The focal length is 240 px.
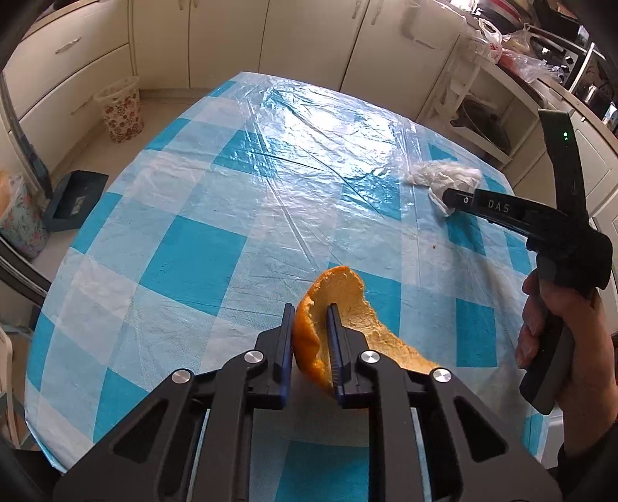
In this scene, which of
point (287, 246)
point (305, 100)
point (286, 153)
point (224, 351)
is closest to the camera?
point (224, 351)

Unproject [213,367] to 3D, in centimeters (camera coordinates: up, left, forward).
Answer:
(-6.1, 4.9, 10.8)

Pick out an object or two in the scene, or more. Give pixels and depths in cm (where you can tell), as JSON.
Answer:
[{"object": "tabletop", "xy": [193, 232], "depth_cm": 14.4}, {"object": "peel", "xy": [340, 309]}]

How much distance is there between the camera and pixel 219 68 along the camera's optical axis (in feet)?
2.62

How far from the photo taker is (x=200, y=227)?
14.7 cm

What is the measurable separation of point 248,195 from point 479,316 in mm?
213

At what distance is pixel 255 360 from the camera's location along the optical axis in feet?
0.24

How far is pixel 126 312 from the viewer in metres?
0.11

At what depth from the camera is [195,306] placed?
12.2 centimetres

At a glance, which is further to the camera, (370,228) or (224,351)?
(370,228)

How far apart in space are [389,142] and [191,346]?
0.28 meters

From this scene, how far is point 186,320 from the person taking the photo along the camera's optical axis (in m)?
0.12

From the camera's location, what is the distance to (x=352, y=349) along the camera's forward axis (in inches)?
3.29

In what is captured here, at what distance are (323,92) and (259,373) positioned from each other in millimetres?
343

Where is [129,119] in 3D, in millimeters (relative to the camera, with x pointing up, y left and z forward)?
(556, 751, 674)

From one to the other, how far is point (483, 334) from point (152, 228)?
268 millimetres

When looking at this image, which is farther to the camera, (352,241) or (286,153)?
(286,153)

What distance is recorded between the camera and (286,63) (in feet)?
2.52
